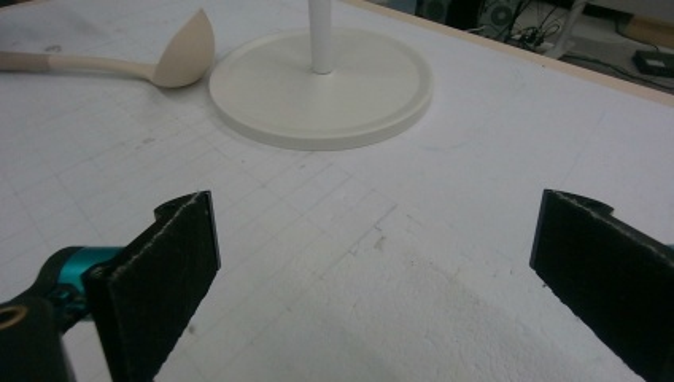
Please tell me whether pixel (488, 85) or pixel (42, 153) is farther from the camera. Answer: Pixel (488, 85)
Depth reading at pixel (550, 35)? Answer: 173.5 cm
What's the distance from my viewpoint to pixel (617, 72)? Answer: 155.9 cm
Range to pixel (480, 282)? Answer: 18.3 cm
is pixel (312, 191) closer than 42 cm to the camera Answer: Yes
Range to pixel (523, 27)? Answer: 181.7 cm
